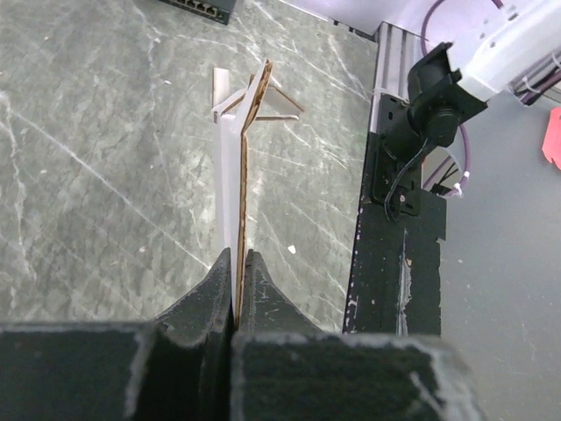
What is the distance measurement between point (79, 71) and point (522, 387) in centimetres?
63.7

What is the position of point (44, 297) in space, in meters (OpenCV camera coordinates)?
(-0.211, 0.078, 0.324)

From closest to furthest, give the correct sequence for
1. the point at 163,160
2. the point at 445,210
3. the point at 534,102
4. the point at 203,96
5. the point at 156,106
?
the point at 163,160
the point at 156,106
the point at 203,96
the point at 445,210
the point at 534,102

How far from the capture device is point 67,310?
1.071 ft

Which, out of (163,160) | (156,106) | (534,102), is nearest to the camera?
(163,160)

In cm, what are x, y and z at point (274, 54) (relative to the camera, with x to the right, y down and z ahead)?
(-0.9, -23.2, 56.4)

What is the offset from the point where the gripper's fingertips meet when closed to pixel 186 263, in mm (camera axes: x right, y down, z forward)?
(-82, 36, 232)

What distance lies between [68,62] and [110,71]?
49 millimetres

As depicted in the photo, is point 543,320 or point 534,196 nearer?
point 543,320

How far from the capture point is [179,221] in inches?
15.67

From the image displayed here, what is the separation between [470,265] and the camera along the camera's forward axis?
49.7cm

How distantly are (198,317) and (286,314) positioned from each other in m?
0.019

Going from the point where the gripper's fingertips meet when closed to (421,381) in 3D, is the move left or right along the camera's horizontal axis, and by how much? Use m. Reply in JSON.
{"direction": "right", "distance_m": 0.026}

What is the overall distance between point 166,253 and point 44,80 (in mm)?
253

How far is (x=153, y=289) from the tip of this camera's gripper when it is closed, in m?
0.243

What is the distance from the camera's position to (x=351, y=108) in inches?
22.19

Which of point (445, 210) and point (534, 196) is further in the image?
point (534, 196)

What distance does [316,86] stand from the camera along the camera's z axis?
0.562m

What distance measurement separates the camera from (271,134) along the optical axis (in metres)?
0.493

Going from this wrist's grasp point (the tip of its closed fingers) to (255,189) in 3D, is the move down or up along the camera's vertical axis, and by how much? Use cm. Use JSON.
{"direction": "up", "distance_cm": 4.3}

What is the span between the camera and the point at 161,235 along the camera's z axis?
385 mm

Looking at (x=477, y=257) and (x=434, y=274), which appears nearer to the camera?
(x=434, y=274)

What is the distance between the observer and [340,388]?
0.031m

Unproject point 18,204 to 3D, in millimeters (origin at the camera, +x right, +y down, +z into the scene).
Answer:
(-255, -6, 352)

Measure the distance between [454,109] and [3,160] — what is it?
0.480m

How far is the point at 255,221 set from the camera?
428mm

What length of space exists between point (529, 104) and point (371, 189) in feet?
1.459
